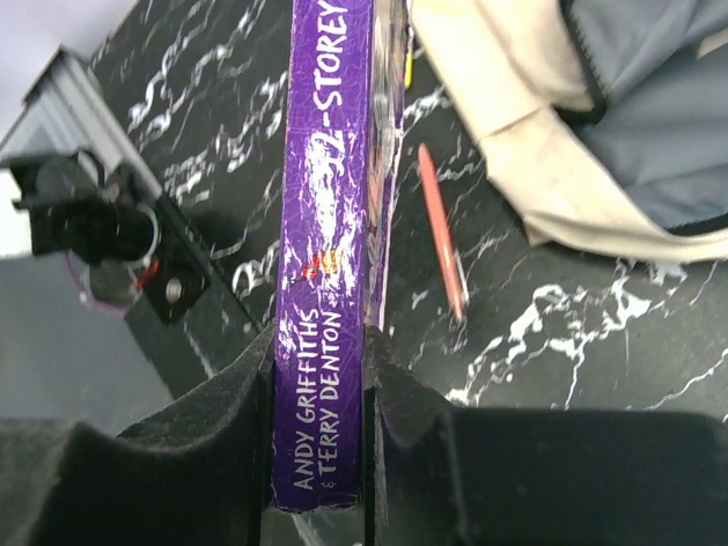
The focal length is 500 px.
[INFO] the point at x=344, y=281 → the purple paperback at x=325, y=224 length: 14 mm.
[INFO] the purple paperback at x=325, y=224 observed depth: 115 mm.
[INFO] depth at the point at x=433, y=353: 396 mm.
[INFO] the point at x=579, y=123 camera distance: 345 mm.
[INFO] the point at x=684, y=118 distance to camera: 324 mm.
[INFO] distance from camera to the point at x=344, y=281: 114 mm.
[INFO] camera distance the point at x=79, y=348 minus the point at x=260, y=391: 463 mm.
